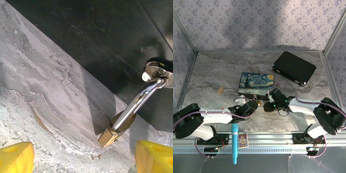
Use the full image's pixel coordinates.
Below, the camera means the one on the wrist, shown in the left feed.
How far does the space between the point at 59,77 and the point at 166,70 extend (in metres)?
0.069

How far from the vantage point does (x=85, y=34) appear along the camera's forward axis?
0.329 ft

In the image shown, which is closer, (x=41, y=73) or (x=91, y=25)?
(x=91, y=25)

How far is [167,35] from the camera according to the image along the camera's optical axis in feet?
0.249

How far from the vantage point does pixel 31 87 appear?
10.7 cm

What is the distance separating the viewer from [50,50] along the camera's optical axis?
0.117 meters

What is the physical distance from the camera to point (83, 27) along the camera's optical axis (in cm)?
9.6

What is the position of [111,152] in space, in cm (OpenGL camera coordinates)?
(2.2, -6.0, -15.2)

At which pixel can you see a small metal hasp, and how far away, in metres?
[164, 72], 0.089 metres

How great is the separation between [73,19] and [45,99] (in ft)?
0.180

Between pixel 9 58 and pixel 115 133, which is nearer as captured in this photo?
pixel 9 58

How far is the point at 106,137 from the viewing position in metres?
0.129

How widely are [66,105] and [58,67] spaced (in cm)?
2.8

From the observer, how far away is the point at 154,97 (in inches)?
5.18

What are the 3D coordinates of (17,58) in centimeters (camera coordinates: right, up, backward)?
(-4.3, 1.8, -10.3)

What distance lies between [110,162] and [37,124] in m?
0.080

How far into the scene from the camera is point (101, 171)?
14.3cm

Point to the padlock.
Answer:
(112, 133)
